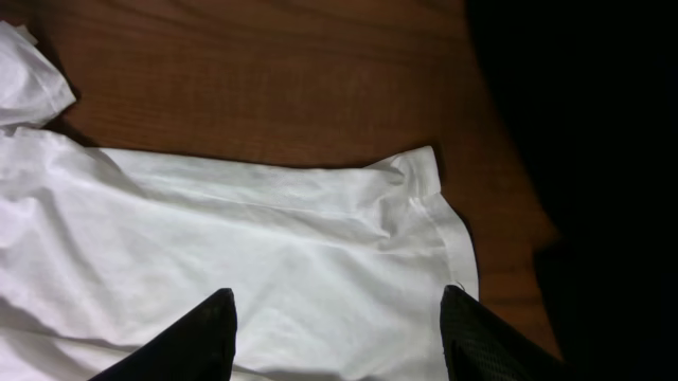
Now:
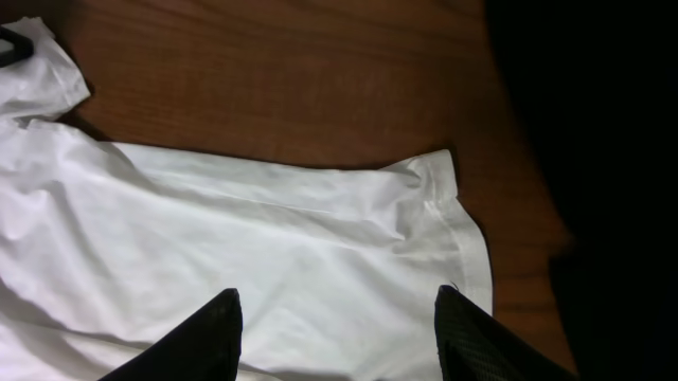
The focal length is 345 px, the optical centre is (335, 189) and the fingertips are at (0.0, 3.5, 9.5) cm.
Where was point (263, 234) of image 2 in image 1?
[250, 235]
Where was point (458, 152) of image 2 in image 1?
[441, 148]
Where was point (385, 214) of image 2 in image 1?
[369, 211]
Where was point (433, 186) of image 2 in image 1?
[417, 182]
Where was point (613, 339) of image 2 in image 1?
[599, 329]
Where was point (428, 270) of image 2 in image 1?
[414, 266]
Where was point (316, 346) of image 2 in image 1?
[305, 345]
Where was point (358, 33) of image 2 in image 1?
[341, 33]
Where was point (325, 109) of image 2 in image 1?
[309, 109]
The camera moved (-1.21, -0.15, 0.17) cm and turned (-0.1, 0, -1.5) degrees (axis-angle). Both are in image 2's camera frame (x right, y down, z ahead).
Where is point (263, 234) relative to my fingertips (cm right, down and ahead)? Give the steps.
In image 1: (250, 235)
Lens distortion: small
Corrected for the turn = (250, 235) rotated by (0.1, 0, 1.5) degrees = (249, 232)
Shift in x = 249 - 263 = -14 px
Pixels from centre = 249 - 335 = -86 px
Depth = (focal length * move right - pixels from centre * move ahead) / shift = (345 * (-1.21) - (-86) * 0.17) / (-14) = (-417.45 - (-14.62)) / (-14) = -402.83 / (-14) = 28.8 cm
Right of the camera = (x - centre x) * depth / focal length = (263 - 335) * 28.8 / 345 = -6.0 cm
Down from the camera = (y - centre y) * depth / focal length = (234 - 189) * 28.8 / 345 = 3.8 cm
Offset = (right, down, depth) - fingertips = (-6.0, 3.8, 28.8) - (0.0, 3.5, 9.5) = (-6.0, 0.3, 19.3) cm
Would closing now pinch that exact spot? no
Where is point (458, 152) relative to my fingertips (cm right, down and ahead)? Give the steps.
In image 1: (441, 148)
Lens distortion: small
Corrected for the turn = (441, 148) rotated by (0.1, 0, 1.5) degrees = (442, 150)
Shift in x = 442 - 458 = -16 px
Pixels from centre = 442 - 335 = 107 px
Depth = (focal length * move right - pixels from centre * move ahead) / shift = (345 * (-1.21) - 107 * 0.17) / (-16) = (-417.45 - 18.19) / (-16) = -435.64 / (-16) = 27.2 cm
Right of the camera = (x - centre x) * depth / focal length = (458 - 335) * 27.2 / 345 = 9.7 cm
Down from the camera = (y - centre y) * depth / focal length = (152 - 189) * 27.2 / 345 = -2.9 cm
Offset = (right, down, depth) - fingertips = (9.7, -2.9, 27.2) - (0.0, 3.5, 9.5) = (9.7, -6.4, 17.7) cm
Would closing now pinch that exact spot? no
